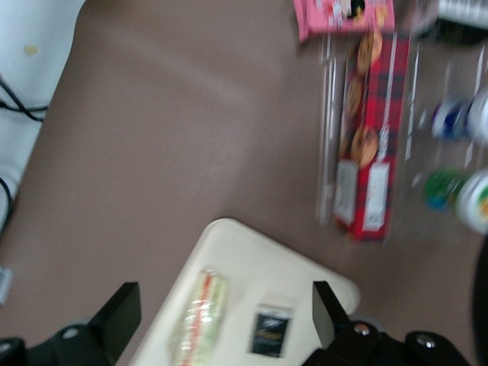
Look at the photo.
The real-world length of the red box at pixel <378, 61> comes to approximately 22.4 cm.
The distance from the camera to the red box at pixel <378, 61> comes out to 31.0 cm.
